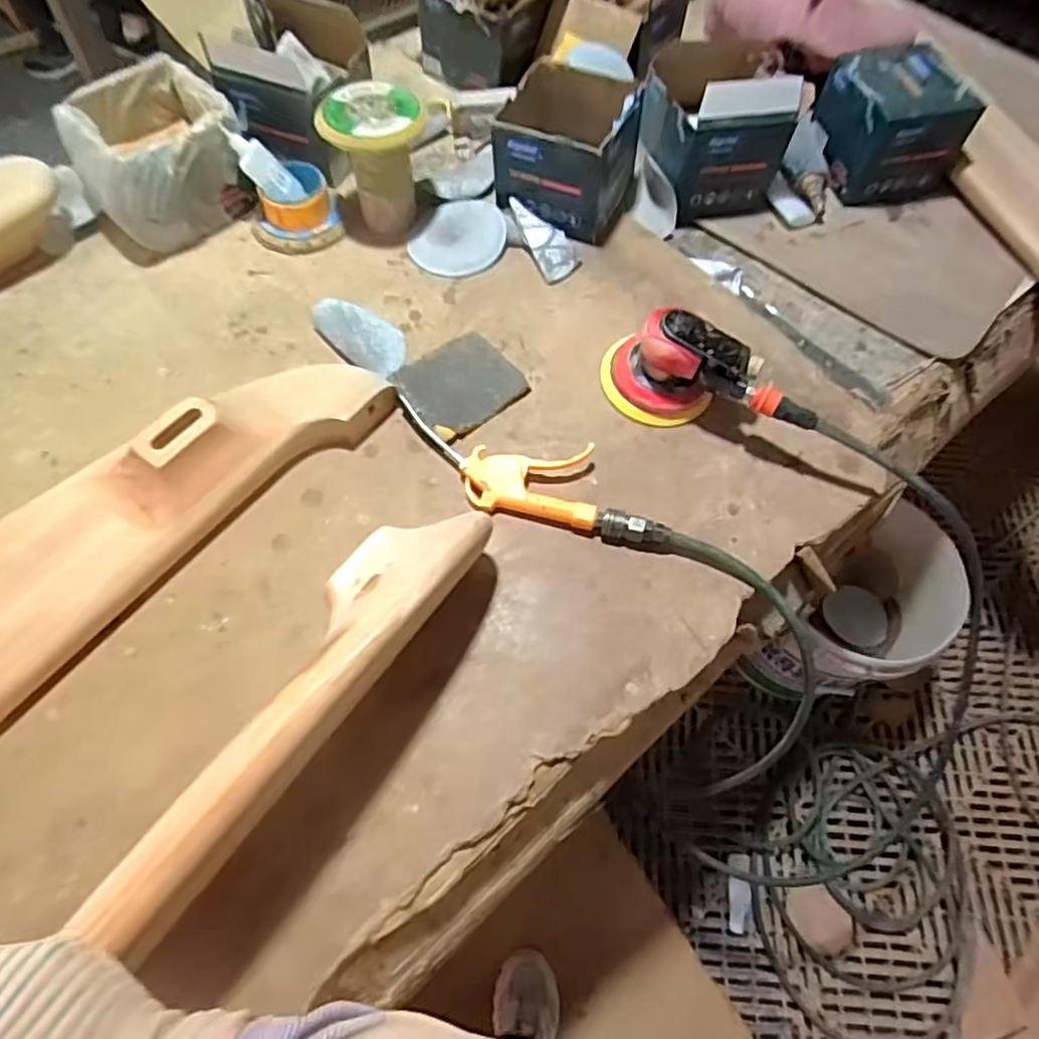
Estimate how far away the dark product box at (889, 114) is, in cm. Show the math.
Edges: (814, 108), (986, 108)
Actual span ≈ 21.8 cm
Span in the image = 986 - 814 = 172 px
Focal length ≈ 670 px
Depth = focal length · actual span / span in the image = 670 · 21.8 / 172 = 84.9 cm
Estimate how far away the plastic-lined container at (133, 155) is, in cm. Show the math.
Edges: (119, 70), (198, 243)
Actual span ≈ 21.6 cm
Span in the image = √((198 - 119)² + (243 - 70)²) = 190 px
Depth = focal length · actual span / span in the image = 670 · 21.6 / 190 = 76.2 cm
